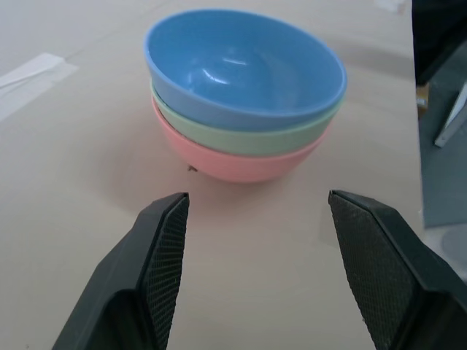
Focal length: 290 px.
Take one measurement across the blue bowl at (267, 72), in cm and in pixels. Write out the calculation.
Physical size ≈ 13.3 cm
Edge pixels: (147, 63), (346, 78)
Size in the image = √((346 − 147)² + (78 − 63)²) = 200 px
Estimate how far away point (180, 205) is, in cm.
9.0
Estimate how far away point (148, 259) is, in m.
0.063
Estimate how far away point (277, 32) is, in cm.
24.0
